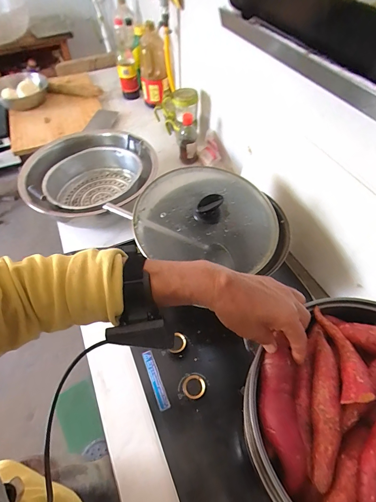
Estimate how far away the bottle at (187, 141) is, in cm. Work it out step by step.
Edge pixels: (186, 112), (188, 164)
Real span ~ 17.6 cm
Span in pixels = sqrt((188 - 186)**2 + (164 - 112)**2) = 52 px
Focal length ~ 300 px
Distance = focal length * real span / span in pixels = 300 * 17.6 / 52 = 101.5 cm
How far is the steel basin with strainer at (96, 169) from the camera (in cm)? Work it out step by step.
Edge pixels: (17, 182), (158, 165)
Real span ~ 42.7 cm
Span in pixels = sqrt((158 - 17)**2 + (182 - 165)**2) = 142 px
Distance = focal length * real span / span in pixels = 300 * 42.7 / 142 = 90.2 cm
